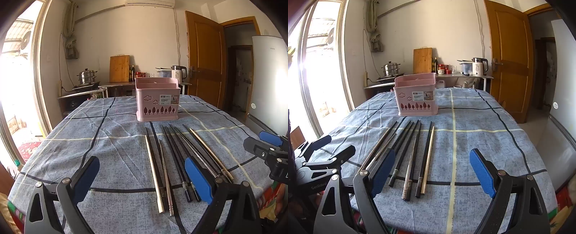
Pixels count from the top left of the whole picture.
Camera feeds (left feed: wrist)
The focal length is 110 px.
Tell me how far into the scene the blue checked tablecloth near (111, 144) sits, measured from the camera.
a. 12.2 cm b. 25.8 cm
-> b
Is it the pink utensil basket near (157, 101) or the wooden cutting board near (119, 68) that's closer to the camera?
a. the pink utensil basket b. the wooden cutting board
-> a
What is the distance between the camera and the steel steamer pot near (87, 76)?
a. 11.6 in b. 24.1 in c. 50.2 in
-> c
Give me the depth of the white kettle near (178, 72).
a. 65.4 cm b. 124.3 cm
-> b
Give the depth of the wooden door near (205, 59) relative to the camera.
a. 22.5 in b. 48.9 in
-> b
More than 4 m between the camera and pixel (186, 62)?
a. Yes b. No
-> b
